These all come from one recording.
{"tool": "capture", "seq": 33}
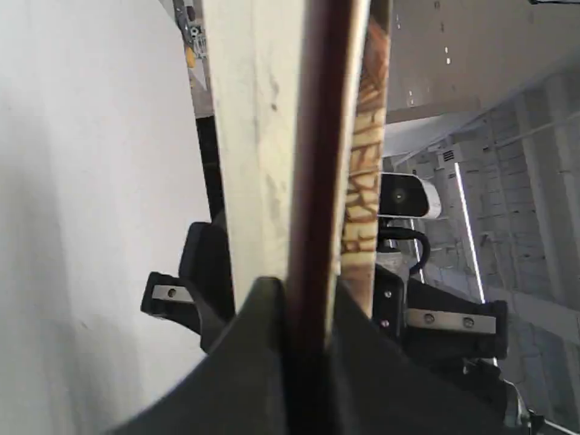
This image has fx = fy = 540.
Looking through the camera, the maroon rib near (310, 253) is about 8.4 cm away.
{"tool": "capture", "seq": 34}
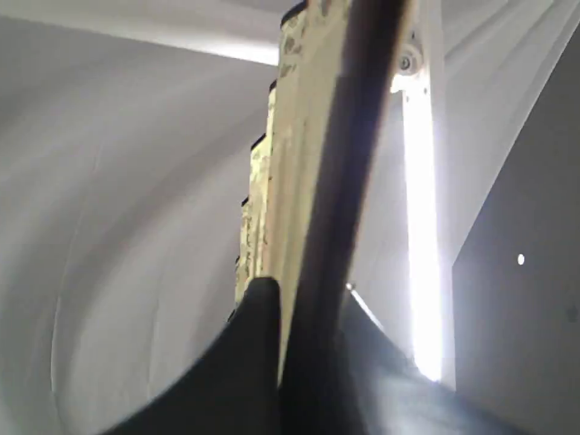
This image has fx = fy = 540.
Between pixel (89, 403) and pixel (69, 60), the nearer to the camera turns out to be pixel (69, 60).
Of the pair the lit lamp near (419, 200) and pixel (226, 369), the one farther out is the lit lamp near (419, 200).
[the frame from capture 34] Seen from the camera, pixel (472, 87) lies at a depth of 126.8 cm.
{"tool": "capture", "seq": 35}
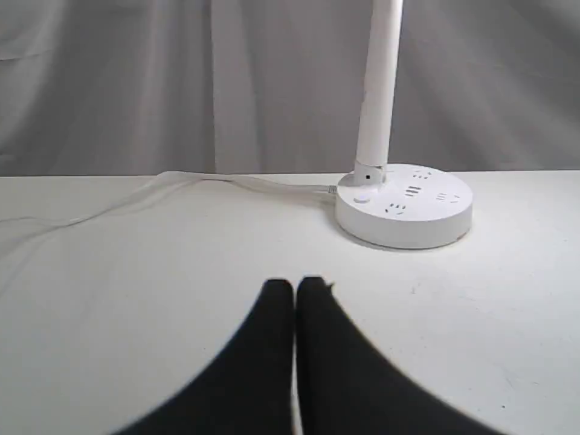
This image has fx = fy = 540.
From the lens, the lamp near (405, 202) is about 56.1 cm away.
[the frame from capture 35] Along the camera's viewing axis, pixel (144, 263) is 52.9 cm out.
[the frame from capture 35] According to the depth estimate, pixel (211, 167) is 146.6 cm from the camera.
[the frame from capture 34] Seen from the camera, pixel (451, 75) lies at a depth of 124.7 cm.
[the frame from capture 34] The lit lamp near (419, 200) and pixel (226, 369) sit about 24.8 cm from each other.
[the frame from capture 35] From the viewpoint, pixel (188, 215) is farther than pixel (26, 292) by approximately 12.4 cm.
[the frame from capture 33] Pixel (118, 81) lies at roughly 42.2 cm from the camera.
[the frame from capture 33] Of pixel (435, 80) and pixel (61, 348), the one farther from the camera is pixel (435, 80).
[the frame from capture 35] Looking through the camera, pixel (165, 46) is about 136.0 cm away.
